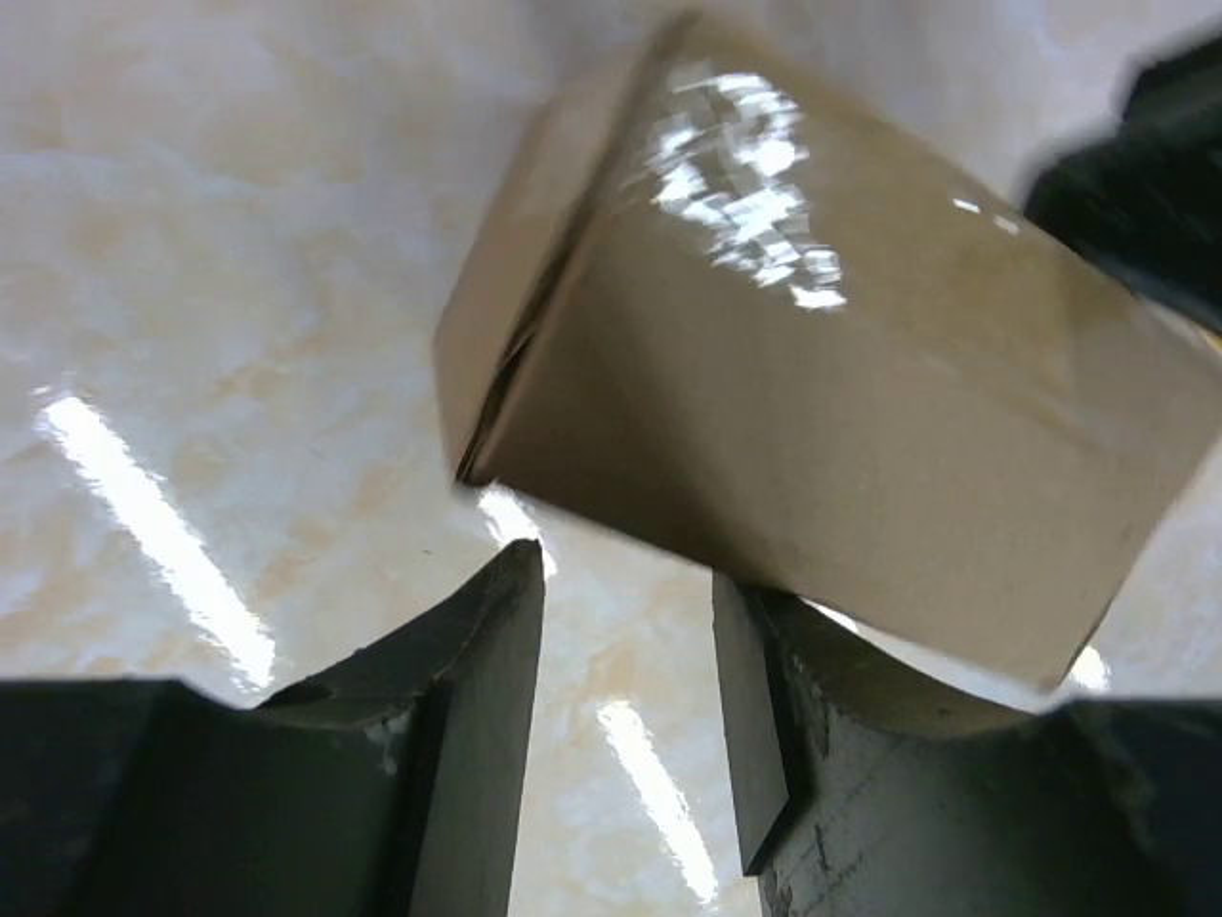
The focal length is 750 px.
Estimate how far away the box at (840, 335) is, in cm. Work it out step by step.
Actual size ≈ 5.9 cm
Endpoints: (701, 562), (946, 163)
Apparent size = sqrt((946 - 701)^2 + (562 - 163)^2) = 468 px
Depth = focal length * actual size / apparent size = 750 * 5.9 / 468 = 9.5 cm
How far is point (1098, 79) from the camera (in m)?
0.204
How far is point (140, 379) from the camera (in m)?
0.169
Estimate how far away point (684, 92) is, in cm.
8.3
